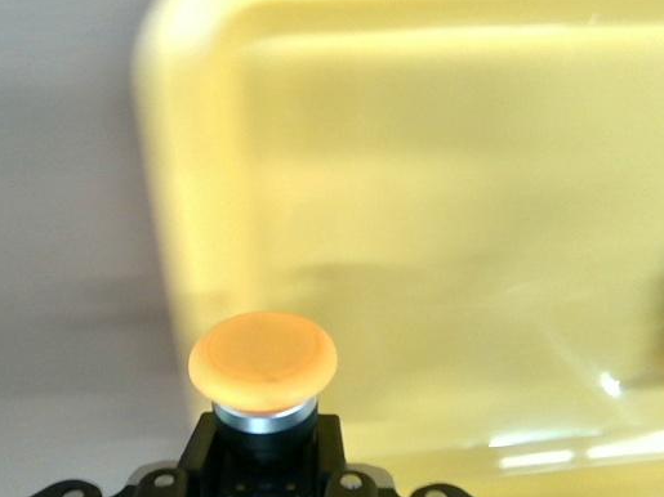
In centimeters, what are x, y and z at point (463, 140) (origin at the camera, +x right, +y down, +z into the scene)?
(4.8, -4.0, 18.7)

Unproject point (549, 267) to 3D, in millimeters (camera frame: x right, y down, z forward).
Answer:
(92, 8, 215)

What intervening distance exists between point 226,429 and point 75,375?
0.107 metres

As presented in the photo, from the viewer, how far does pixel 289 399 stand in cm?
12.3

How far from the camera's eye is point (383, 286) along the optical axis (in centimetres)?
20.6

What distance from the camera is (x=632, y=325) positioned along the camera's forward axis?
235 mm

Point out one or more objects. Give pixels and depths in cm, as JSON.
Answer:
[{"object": "orange-capped button", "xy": [262, 370], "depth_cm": 12.6}]

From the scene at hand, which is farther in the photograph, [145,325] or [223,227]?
[145,325]

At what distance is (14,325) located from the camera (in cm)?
18.8

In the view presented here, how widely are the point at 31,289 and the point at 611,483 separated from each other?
0.295 meters

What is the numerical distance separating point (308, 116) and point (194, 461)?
11.6 cm

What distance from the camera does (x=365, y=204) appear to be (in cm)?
19.1

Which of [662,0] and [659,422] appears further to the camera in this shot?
[659,422]

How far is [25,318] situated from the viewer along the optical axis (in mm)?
188

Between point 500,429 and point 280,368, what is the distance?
16.7 centimetres

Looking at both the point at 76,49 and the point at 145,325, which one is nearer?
the point at 76,49

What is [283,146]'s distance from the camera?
177 mm

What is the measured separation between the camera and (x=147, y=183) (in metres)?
0.174
